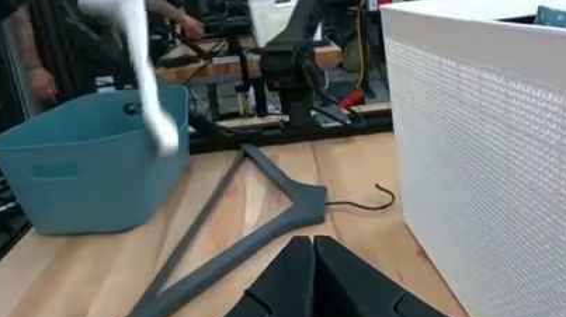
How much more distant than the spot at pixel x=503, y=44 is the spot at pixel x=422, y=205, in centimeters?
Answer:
19.7
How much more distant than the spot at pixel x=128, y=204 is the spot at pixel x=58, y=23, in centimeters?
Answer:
20.5
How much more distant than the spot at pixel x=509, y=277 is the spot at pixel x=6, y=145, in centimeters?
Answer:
27.9
